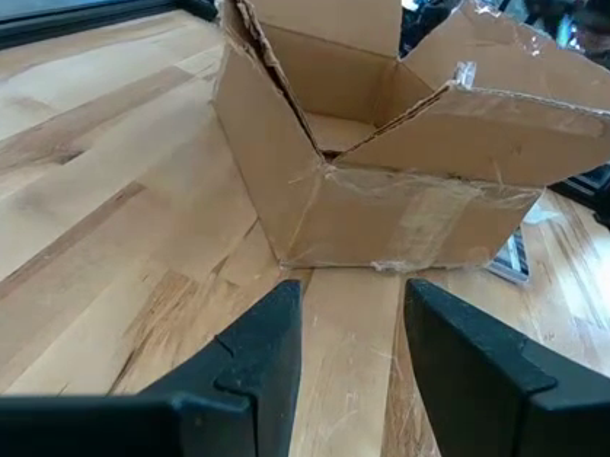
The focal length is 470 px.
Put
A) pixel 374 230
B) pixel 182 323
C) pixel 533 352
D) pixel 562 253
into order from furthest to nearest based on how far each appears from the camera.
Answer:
pixel 562 253 > pixel 374 230 > pixel 182 323 > pixel 533 352

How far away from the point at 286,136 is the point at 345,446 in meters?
0.193

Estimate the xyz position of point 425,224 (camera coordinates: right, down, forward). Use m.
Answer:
(0.090, -0.003, 0.349)

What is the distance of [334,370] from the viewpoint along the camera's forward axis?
0.943 feet

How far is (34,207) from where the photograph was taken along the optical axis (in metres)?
0.301

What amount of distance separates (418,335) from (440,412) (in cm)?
1.6

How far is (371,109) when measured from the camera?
1.952 feet

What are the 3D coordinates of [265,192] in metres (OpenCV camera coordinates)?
(-0.030, -0.028, 0.365)

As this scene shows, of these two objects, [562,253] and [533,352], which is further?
[562,253]

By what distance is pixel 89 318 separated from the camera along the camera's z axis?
253 mm

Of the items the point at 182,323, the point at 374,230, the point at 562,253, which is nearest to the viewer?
the point at 182,323

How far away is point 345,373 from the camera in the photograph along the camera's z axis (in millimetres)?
289

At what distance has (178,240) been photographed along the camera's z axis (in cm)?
32.6

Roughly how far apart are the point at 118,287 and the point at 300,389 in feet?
0.395

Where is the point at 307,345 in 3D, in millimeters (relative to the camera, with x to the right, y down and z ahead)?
(2, 73, 295)

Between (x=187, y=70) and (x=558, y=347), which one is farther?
(x=187, y=70)

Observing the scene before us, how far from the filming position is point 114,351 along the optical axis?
9.58 inches

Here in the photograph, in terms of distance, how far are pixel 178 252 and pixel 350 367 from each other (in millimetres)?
135

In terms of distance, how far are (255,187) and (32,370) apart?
0.211m

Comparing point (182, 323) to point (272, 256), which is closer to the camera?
point (182, 323)

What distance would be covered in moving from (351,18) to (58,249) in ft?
1.246

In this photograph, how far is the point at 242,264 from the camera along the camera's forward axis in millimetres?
332

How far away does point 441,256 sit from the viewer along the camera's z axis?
15.82 inches
